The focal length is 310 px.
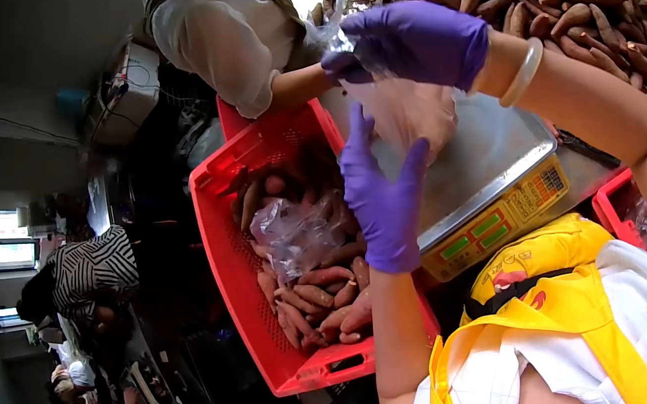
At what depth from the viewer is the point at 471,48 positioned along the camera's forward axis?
0.18 meters

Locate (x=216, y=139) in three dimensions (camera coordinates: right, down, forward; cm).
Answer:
(-70.2, -38.9, 185.7)

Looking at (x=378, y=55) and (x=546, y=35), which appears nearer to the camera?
(x=378, y=55)

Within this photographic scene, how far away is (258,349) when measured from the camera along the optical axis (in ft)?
2.24

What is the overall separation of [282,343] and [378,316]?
0.53m

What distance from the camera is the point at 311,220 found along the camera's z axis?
732 mm

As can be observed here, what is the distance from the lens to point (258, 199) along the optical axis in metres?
0.84

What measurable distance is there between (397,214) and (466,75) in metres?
0.15

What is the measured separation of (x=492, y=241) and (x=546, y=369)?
39.4 centimetres

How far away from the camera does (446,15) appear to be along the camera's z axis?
0.611 ft

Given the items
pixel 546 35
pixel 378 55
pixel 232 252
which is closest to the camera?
pixel 378 55

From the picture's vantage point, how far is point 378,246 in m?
0.31

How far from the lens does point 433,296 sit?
0.66 metres

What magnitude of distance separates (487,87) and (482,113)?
1.120ft

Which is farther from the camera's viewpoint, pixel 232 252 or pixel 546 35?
pixel 232 252

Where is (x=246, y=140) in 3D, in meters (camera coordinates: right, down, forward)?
(-0.209, -0.160, 0.786)

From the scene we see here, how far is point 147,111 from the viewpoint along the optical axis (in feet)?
5.00

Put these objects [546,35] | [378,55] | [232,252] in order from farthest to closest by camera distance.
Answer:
[232,252] > [546,35] > [378,55]

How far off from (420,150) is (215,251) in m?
0.65

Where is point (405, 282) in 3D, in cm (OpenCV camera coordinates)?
(9.2, 9.3, 33.5)

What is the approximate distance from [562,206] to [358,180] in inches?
19.62

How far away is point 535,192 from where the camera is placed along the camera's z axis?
462 millimetres
